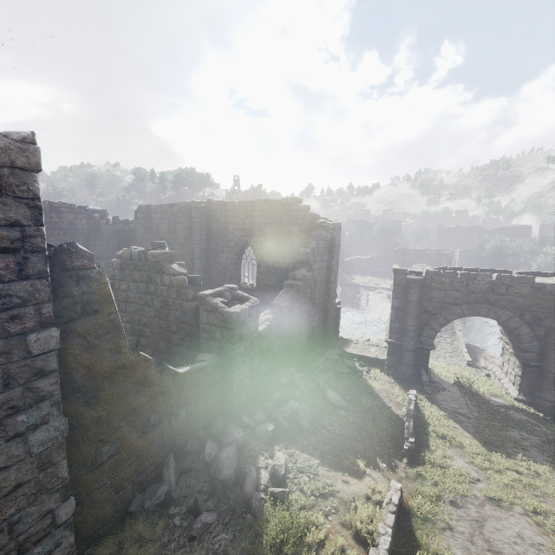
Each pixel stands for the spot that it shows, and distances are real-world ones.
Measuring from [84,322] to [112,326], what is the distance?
51 centimetres

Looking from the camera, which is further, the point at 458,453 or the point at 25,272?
the point at 458,453

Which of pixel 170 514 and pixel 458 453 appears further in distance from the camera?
pixel 458 453

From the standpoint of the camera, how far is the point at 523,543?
18.0ft

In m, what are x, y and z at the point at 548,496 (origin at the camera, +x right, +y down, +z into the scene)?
(6.53, 5.28, 6.69)

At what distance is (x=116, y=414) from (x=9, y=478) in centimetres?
167

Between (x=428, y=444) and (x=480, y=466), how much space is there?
4.17ft

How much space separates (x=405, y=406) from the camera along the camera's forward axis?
11258mm

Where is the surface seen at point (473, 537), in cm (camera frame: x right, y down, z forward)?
(391, 517, 553)

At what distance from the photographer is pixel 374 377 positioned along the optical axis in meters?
13.9

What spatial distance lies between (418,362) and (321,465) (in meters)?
8.91

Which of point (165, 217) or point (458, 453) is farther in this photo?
point (165, 217)

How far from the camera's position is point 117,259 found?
10.5 m

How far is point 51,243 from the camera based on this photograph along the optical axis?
20797mm

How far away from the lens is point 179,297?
9312mm

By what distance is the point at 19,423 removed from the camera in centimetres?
381

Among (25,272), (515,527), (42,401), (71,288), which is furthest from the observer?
(515,527)

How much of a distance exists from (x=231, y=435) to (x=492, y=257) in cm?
4997

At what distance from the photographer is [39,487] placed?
13.4 feet

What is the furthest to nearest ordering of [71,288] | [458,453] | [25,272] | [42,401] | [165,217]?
[165,217] → [458,453] → [71,288] → [42,401] → [25,272]

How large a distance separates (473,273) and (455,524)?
1010 cm

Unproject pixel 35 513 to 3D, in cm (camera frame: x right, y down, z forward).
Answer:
(-355, 346, 407)

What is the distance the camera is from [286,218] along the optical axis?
17.6 metres
